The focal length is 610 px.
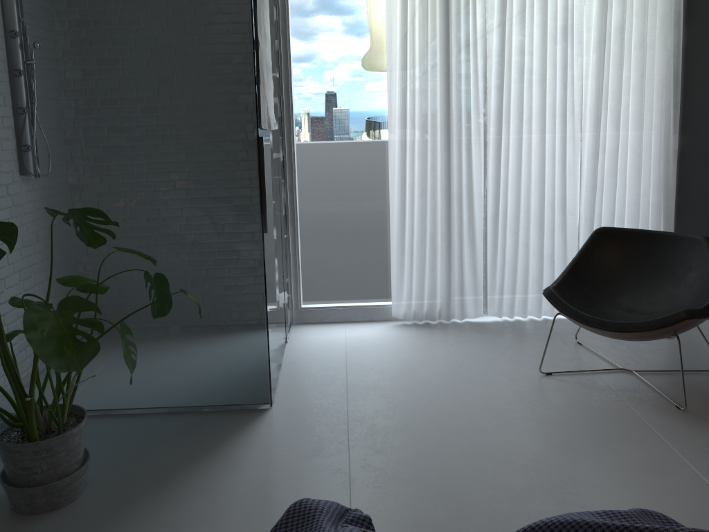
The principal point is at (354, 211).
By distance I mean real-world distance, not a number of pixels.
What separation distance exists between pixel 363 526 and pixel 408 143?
2.91 meters

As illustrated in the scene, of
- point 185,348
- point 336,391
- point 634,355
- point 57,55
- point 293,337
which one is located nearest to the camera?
point 57,55

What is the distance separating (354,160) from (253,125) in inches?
53.7

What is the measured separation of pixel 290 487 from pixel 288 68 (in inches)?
97.7

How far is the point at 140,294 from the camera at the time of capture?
2.79 meters

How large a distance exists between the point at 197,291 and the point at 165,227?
325mm

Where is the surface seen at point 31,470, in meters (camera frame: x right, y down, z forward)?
(-1.11, 0.89, 2.10)

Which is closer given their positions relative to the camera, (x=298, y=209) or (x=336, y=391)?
(x=336, y=391)

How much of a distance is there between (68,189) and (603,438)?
253 centimetres

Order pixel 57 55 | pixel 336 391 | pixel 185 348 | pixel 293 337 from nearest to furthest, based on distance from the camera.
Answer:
pixel 57 55
pixel 185 348
pixel 336 391
pixel 293 337

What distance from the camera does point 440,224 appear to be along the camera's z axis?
3.96m

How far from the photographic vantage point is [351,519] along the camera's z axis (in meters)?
1.20

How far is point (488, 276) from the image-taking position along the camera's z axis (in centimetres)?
399

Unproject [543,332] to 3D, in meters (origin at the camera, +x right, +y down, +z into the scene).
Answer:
(1.17, 0.75, 3.79)

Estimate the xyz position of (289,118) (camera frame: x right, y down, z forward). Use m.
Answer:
(-0.41, -0.59, 3.87)

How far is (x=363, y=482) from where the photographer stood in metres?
2.27

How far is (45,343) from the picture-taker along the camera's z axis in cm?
171

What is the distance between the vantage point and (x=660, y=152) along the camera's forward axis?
12.7 ft

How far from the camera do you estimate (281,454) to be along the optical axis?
248 centimetres

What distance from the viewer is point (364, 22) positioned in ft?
12.6

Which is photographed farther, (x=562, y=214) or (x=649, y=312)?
(x=562, y=214)

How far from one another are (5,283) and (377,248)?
2169mm

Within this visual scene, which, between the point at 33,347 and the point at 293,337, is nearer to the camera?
the point at 33,347
